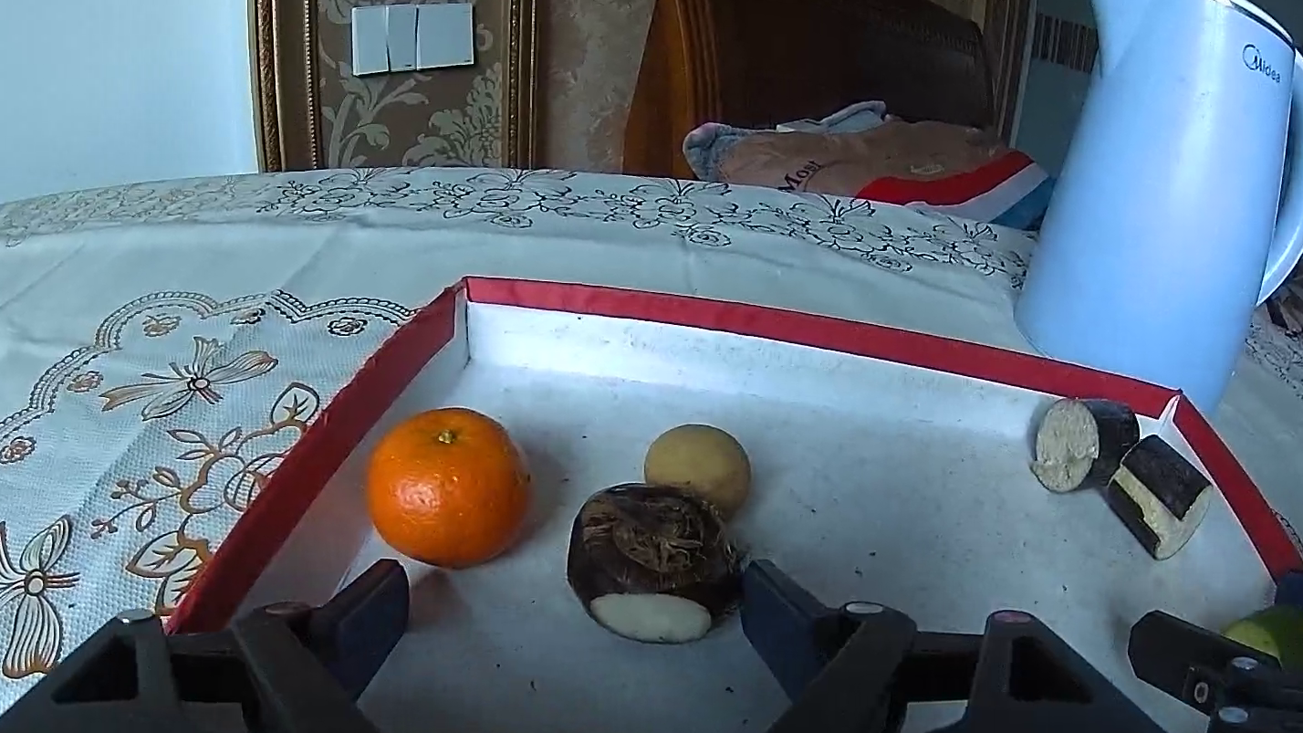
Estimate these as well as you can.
Q: Estimate the orange's real width, not how big it looks in the image. [centimeters]
A: Probably around 4.1 cm.
Q: How far is the dark peeled corm @ column 651, row 557 away from the pale blue electric kettle @ column 1141, row 206 (centimeters)?
A: It's about 31.0 cm.
Q: What is the depth value of the pale blue electric kettle (centimeters)?
A: The depth is 24.2 cm.
